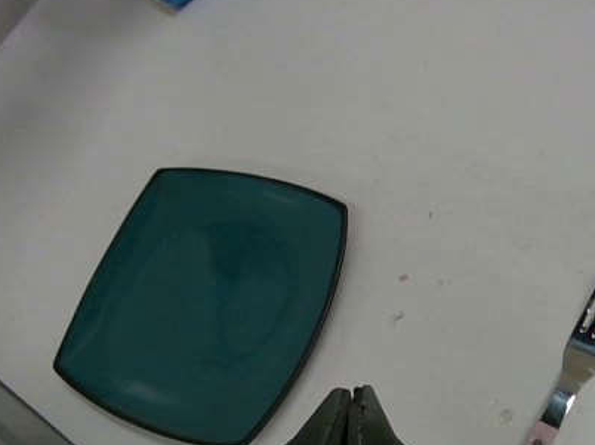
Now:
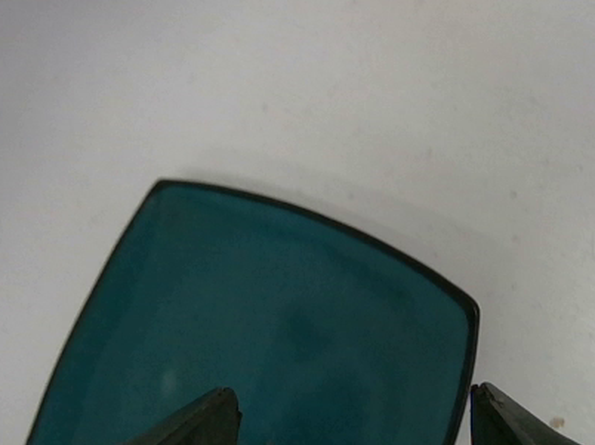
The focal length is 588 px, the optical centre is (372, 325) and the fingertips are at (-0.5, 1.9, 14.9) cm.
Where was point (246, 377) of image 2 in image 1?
[211, 266]
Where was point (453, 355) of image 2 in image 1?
[333, 238]
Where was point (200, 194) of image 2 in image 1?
[185, 173]
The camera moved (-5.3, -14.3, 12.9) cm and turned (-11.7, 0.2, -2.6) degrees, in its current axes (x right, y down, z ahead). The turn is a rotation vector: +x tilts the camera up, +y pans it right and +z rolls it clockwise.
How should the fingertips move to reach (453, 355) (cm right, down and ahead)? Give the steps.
Same point in image 1: (333, 238)
Lens distortion: small
Without the rotation = (333, 238) rotated by (11.7, -0.2, 2.6) degrees = (336, 108)
Shift in y = 108 − 355 = -247 px
Pixels from centre = 108 − 325 = -217 px
Depth = (focal length × move down − pixels from centre × move ahead) ÷ shift = (588 × (-14.3) − (-217) × 12.9) ÷ (-247) = (-8408.4 − (-2799.3)) ÷ (-247) = -5609.1 ÷ (-247) = 22.7 cm
Right of the camera = (x − centre x) × depth ÷ focal length = (453 − 372) × 22.7 ÷ 588 = 3.1 cm
Down from the camera = (y − centre y) × depth ÷ focal length = (355 − 325) × 22.7 ÷ 588 = 1.2 cm
From the fingertips = (right, down, depth) − fingertips = (3.1, 1.2, 22.7) − (-0.5, 1.9, 14.9) = (3.6, -0.7, 7.8) cm
Between the fingers? no
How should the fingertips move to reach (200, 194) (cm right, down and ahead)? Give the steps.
Same point in image 1: (185, 173)
Lens distortion: small
Without the rotation = (185, 173) rotated by (11.7, -0.2, 2.6) degrees = (178, 26)
Shift in y = 26 − 194 = -168 px
Pixels from centre = 26 − 325 = -299 px
Depth = (focal length × move down − pixels from centre × move ahead) ÷ shift = (588 × (-14.3) − (-299) × 12.9) ÷ (-168) = (-8408.4 − (-3857.1)) ÷ (-168) = -4551.3 ÷ (-168) = 27.1 cm
Right of the camera = (x − centre x) × depth ÷ focal length = (200 − 372) × 27.1 ÷ 588 = -7.9 cm
Down from the camera = (y − centre y) × depth ÷ focal length = (194 − 325) × 27.1 ÷ 588 = -6.0 cm
From the fingertips = (right, down, depth) − fingertips = (-7.9, -6.0, 27.1) − (-0.5, 1.9, 14.9) = (-7.4, -7.9, 12.2) cm
Between the fingers? no
